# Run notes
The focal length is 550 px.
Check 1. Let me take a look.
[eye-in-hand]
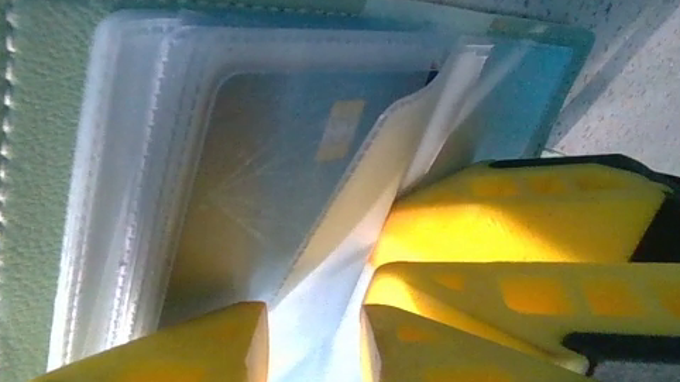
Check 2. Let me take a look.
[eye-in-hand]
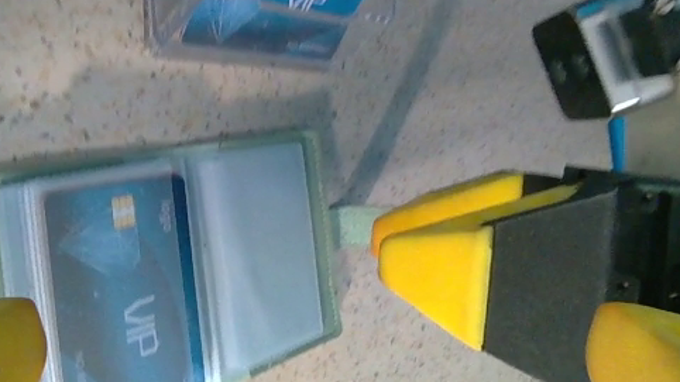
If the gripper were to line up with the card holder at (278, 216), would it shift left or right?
left
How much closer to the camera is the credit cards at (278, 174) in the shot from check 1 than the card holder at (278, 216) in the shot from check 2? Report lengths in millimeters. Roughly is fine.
169mm
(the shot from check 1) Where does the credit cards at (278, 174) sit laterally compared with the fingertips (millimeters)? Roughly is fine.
left by 6mm
